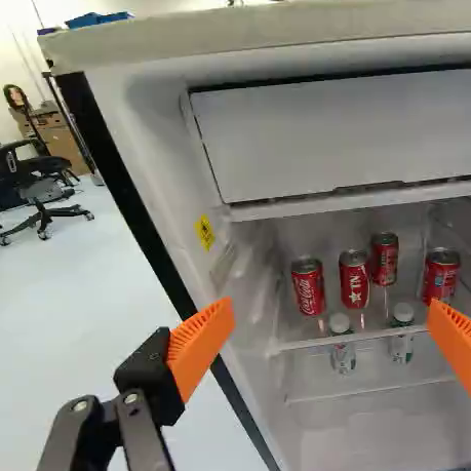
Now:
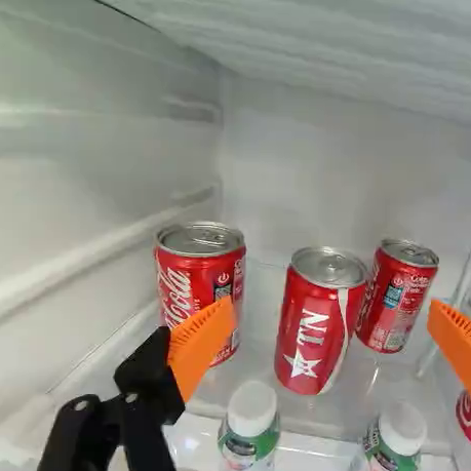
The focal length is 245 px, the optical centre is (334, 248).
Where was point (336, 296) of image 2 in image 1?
[360, 268]
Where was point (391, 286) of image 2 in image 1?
[381, 256]
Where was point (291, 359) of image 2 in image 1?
[350, 296]
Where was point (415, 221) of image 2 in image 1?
[386, 213]
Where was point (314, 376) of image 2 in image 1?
[361, 299]
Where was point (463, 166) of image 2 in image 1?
hidden
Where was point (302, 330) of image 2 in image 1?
[351, 284]
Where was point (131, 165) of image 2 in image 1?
[261, 243]
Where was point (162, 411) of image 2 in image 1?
on the gripper
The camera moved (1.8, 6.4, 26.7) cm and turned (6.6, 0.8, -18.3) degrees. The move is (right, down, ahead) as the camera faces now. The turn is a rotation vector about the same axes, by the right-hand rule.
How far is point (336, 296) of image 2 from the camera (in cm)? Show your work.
Same point in image 1: (360, 268)
Lens distortion: small
Corrected for the turn = (360, 268) rotated by (-6.6, -0.8, 18.3) degrees = (345, 303)
Parallax in x = 345 - 336 = 9 px, too small to triangulate
Depth by eye ≈ 15.2 cm
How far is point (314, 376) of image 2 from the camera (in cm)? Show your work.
Same point in image 1: (361, 299)
Lens distortion: small
Corrected for the turn = (361, 299) rotated by (-6.6, -0.8, 18.3) degrees = (336, 334)
Parallax in y = 334 - 376 = -42 px
Pixels from centre = 334 - 248 = 86 px
Depth = (focal length · move down - pixels from centre · move ahead) / parallax = (245 · 6.4 - 86 · 26.7) / (-42) = (1568 - 2296.2) / (-42) = -728.2 / (-42) = 17.3 cm
